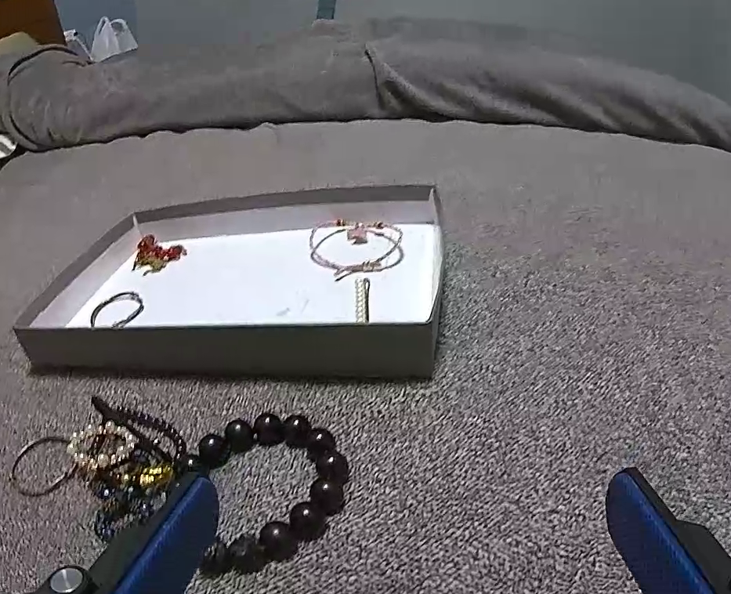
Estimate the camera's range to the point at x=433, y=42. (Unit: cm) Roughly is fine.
about 82 centimeters
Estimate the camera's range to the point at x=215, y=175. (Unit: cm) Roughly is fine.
about 59 centimeters
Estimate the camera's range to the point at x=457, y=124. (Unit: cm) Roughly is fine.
about 70 centimeters
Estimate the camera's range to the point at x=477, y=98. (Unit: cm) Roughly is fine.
about 70 centimeters
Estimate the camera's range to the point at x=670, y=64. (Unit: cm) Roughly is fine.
about 185 centimeters
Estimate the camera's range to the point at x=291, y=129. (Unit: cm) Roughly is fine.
about 74 centimeters
